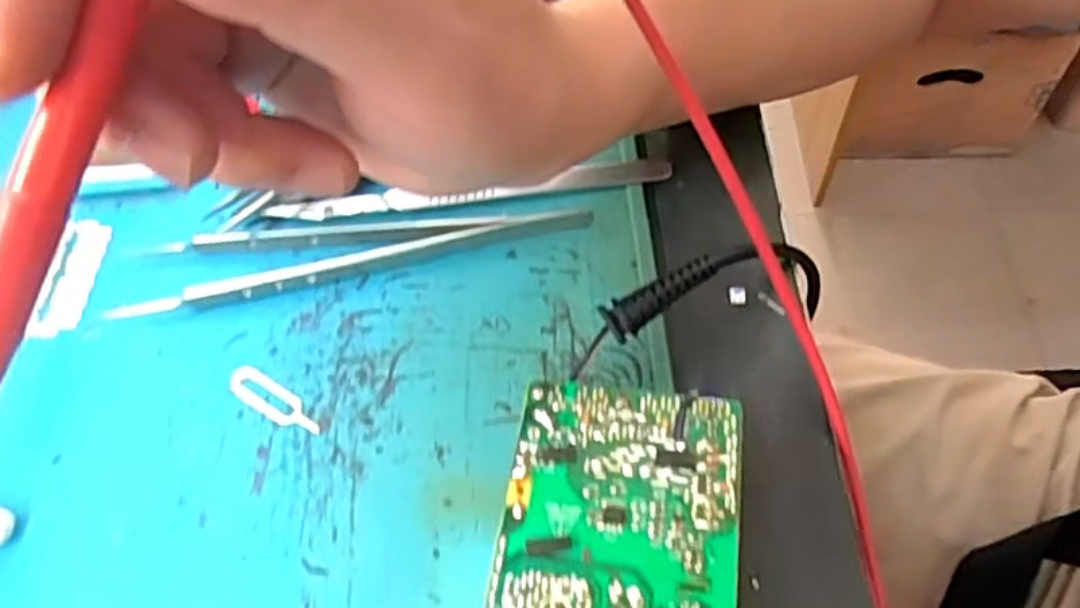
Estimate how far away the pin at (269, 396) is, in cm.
23.9
